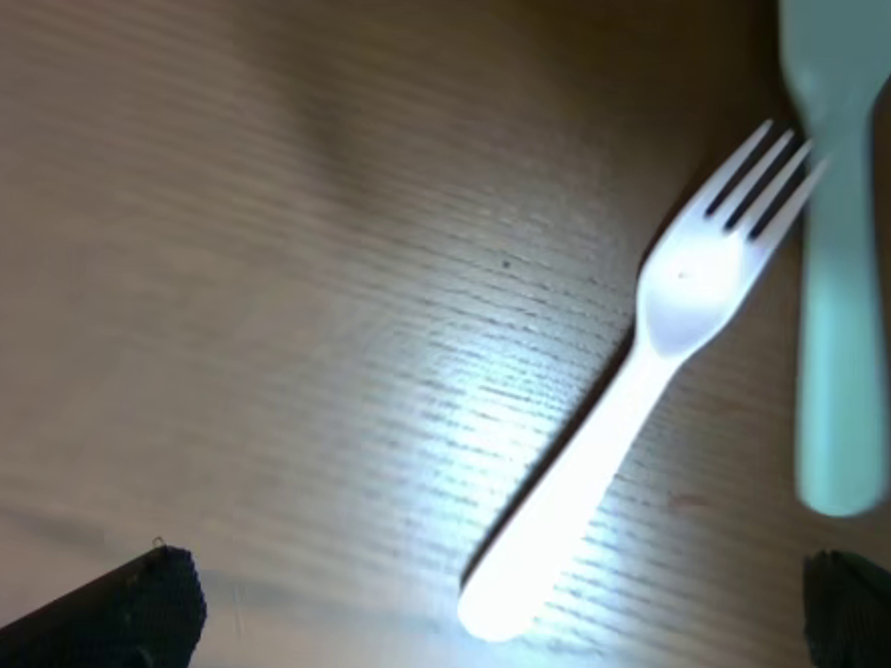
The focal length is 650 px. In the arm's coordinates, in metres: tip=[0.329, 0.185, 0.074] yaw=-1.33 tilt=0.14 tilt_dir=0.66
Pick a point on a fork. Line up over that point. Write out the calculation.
Fork: at (711, 255)
Going straight down, the gripper lands at: (509, 381)
Gap right in the picture ≈ 0.049 m
Gap up in the picture ≈ 0.035 m
Picture right, in the arm's axes = (cos(yaw), sin(yaw)) = (cos(-1.33), sin(-1.33)) = (0.238, -0.971)
Picture up, in the arm's axes = (-sin(yaw), cos(yaw)) = (0.971, 0.238)
Move = gap right × picture right + gap up × picture up = 0.049 × (0.238, -0.971) + 0.035 × (0.971, 0.238) = (0.046, -0.039) m
Goal = tip + move = (0.329, 0.185) + (0.046, -0.039) = (0.375, 0.146) m
Distance to move = √(0.046² + (-0.039)²) = 0.060 m
Already lined up (within 0.02 m)? 0.060 ≥ 0.02, so no
